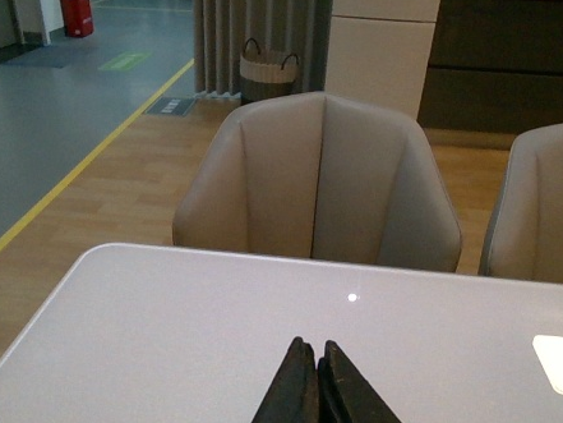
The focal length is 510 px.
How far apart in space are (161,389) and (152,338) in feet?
0.284

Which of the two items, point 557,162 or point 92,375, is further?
point 557,162

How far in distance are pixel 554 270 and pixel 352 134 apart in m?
0.410

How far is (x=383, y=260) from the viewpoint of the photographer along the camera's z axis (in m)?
0.882

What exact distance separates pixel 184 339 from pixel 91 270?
213mm

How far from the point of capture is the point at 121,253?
2.529 ft

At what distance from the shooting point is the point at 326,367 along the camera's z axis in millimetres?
88

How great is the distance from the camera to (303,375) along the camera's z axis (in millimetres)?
83

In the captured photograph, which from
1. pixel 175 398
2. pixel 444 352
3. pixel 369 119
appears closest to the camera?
pixel 175 398

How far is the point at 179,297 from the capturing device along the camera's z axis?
680mm

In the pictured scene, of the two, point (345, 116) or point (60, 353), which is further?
point (345, 116)

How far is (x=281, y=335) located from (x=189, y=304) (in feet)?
0.439

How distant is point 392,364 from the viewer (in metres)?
0.579

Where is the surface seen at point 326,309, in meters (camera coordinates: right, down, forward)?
(0.059, 0.130, 0.667)

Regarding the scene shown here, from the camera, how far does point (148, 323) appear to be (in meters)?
0.626

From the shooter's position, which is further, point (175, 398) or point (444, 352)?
point (444, 352)

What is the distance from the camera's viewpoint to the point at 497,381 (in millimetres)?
560

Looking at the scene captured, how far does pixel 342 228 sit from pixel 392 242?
9.0 cm

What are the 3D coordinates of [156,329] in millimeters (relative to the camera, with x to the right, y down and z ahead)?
(-155, 145, 617)

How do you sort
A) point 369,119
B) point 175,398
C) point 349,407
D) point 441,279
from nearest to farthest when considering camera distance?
point 349,407
point 175,398
point 441,279
point 369,119

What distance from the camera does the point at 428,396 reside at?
536 mm

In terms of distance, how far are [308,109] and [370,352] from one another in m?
0.459

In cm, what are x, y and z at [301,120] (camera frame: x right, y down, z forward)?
(3.5, -15.4, 89.2)
